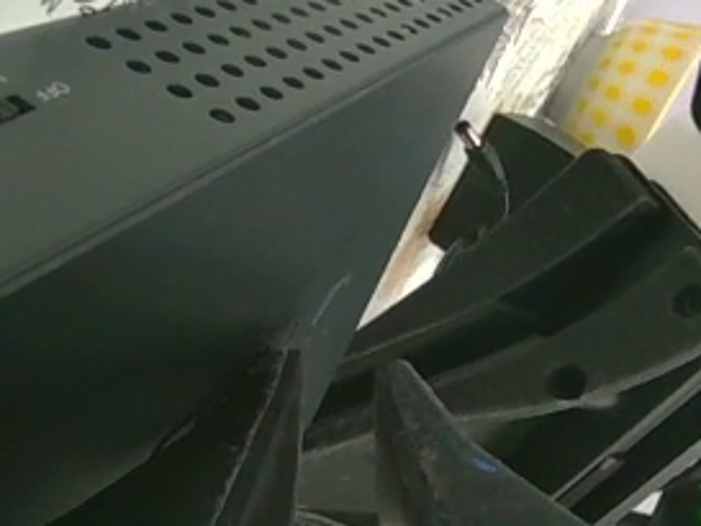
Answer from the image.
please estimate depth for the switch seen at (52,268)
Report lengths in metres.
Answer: 0.080 meters
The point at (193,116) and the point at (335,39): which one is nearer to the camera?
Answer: the point at (193,116)
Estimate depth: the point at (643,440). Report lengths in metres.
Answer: 0.245 meters
